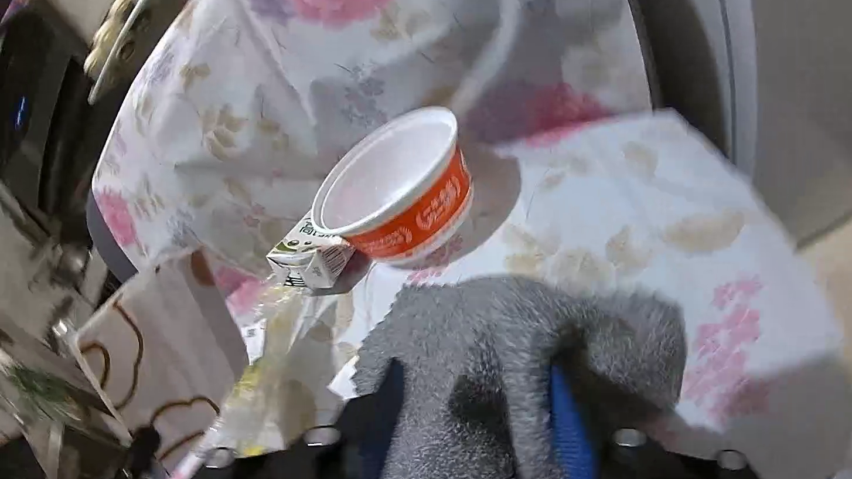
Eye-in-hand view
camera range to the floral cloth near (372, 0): 0.22 metres.
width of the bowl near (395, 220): 0.11 metres.
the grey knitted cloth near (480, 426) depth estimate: 0.14 metres.
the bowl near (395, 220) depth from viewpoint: 0.25 metres.
